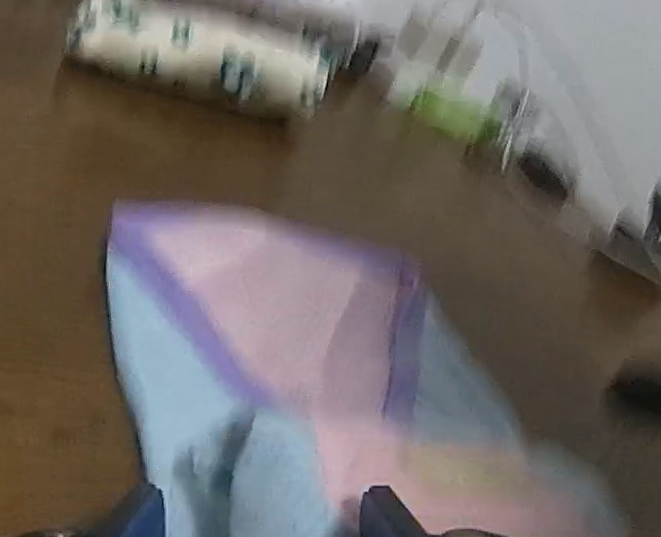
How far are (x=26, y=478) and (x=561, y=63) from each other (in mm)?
859

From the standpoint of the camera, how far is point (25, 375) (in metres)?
0.20

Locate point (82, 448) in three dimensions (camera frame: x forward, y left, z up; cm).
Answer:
(19.1, 7.0, -5.1)

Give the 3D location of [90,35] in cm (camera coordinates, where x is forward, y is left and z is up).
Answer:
(41.0, 14.4, 14.5)

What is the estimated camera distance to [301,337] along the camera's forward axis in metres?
0.28

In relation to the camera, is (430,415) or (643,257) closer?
(430,415)

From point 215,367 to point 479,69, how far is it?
0.70 meters

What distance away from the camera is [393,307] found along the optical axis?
0.33 metres

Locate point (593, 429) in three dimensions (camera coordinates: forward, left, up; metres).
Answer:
(0.335, -0.131, -0.077)

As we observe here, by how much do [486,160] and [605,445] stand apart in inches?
14.93

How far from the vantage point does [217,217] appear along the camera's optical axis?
31.8 centimetres

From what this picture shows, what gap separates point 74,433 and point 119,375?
1.25 inches

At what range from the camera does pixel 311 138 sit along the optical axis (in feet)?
1.60

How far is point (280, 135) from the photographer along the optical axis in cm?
46.8

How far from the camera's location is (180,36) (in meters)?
0.43

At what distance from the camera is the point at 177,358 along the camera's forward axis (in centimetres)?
23.3

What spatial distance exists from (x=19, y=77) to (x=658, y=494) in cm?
40.7

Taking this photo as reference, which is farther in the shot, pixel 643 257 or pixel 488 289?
pixel 643 257

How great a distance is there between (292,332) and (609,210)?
90.5 centimetres

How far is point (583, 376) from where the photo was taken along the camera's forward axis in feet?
1.24

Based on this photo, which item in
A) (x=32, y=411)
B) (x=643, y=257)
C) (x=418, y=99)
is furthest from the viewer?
(x=418, y=99)

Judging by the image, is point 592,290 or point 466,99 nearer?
point 592,290

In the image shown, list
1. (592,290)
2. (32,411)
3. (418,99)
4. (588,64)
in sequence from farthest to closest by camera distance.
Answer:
(588,64)
(418,99)
(592,290)
(32,411)
